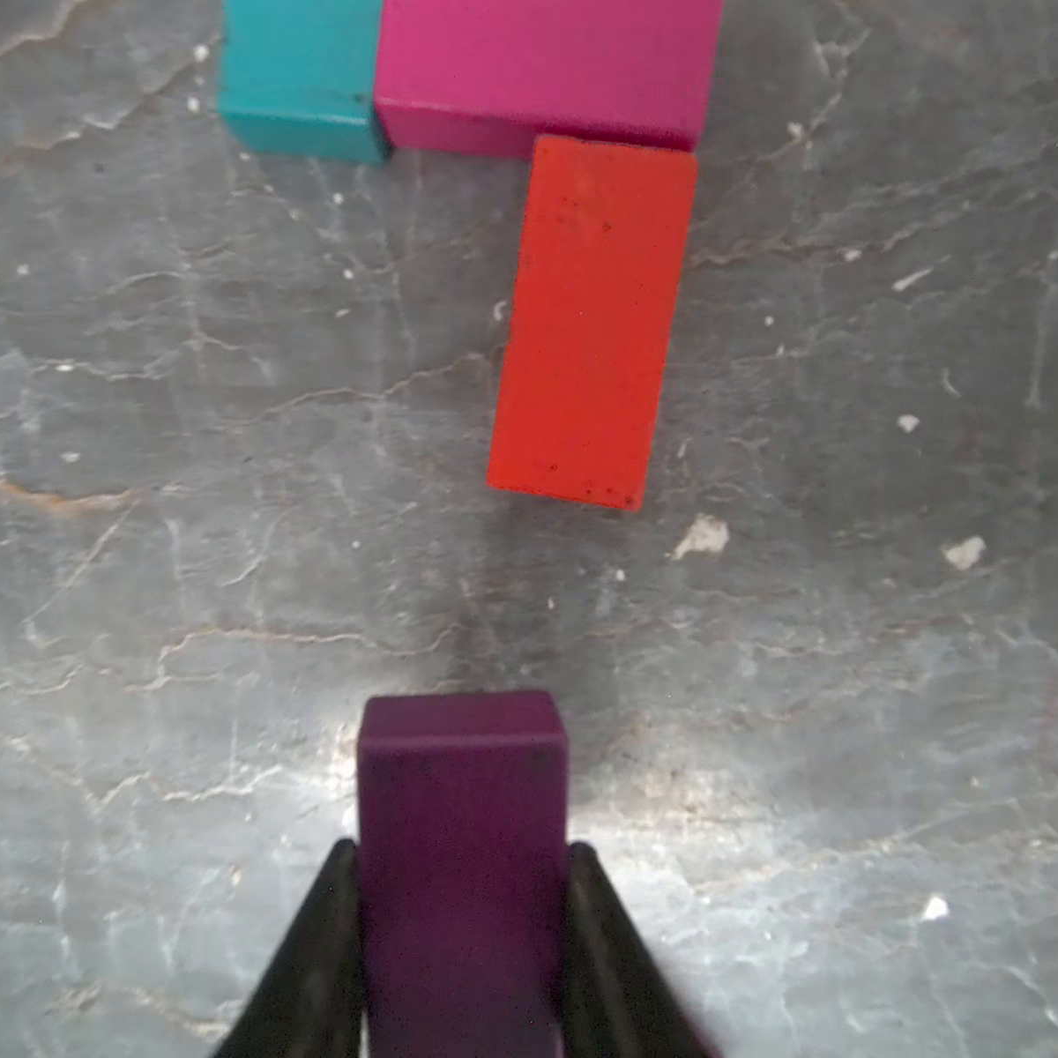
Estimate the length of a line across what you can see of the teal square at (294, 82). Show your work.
Physical span: about 2.9 cm
Edge pixels: (219, 82), (372, 82)
Span in the image = 372 - 219 = 153 px
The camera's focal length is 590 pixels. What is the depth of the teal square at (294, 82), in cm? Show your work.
Distance = focal length * physical span / span in the image = 590 * 2.9 / 153 = 11.2 cm
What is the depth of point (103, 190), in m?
0.131
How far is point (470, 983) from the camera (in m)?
0.081
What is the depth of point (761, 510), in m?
0.124
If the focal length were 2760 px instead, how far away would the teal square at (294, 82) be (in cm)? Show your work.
Distance = focal length * physical span / span in the image = 2760 * 2.9 / 153 = 52.3 cm
